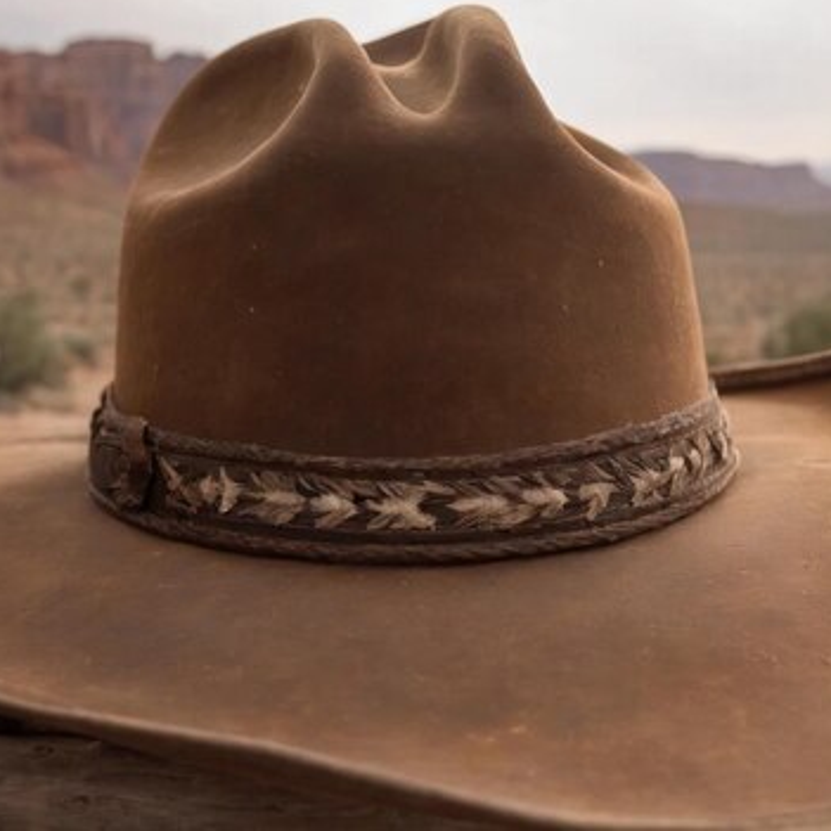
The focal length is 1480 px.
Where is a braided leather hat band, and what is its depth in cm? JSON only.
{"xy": [410, 491], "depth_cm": 41.8}
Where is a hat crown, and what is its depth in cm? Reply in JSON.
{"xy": [394, 254], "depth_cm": 42.0}
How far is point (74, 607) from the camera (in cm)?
42.0
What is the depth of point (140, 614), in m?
0.416
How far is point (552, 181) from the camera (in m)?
0.425
